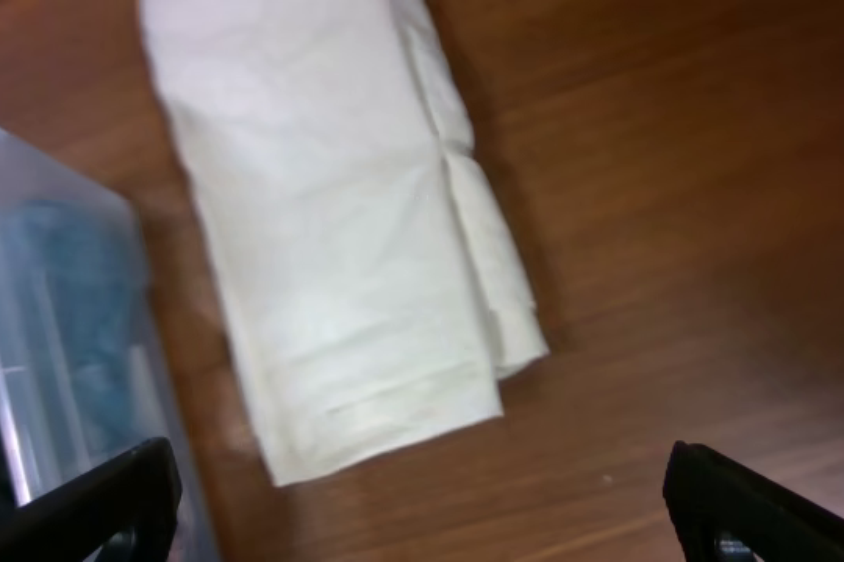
<question>Along the gripper's axis, how far is the container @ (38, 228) ahead of the jaws? Measure in mm.</question>
<answer>173 mm or so.</answer>
<question>In this picture, the container is left of the gripper or right?</question>
<answer>My answer: left.</answer>
